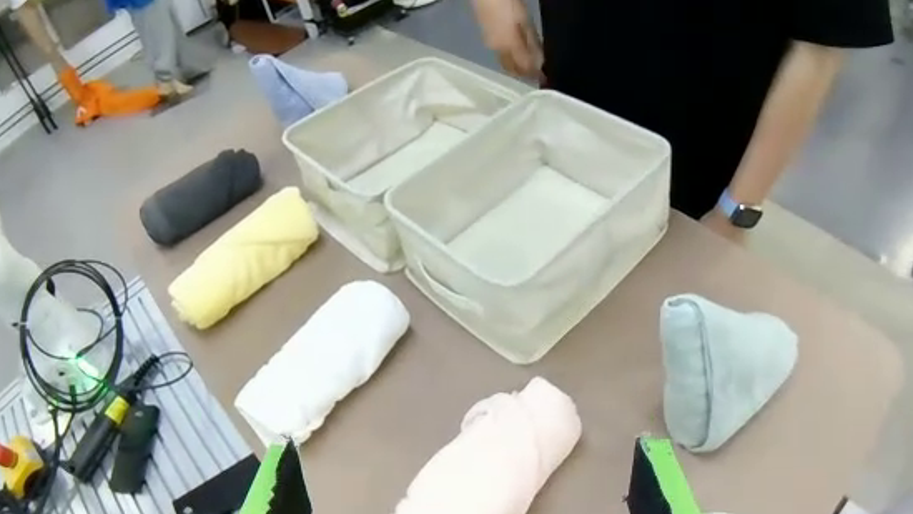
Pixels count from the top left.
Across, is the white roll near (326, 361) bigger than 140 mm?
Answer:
No
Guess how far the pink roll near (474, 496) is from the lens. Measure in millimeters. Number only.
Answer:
498
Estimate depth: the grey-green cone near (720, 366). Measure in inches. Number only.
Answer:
18.9
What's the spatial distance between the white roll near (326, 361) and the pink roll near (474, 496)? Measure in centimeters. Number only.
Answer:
22.3
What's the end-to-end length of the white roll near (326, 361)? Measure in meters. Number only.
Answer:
0.214
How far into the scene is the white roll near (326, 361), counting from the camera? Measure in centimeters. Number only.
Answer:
62.3
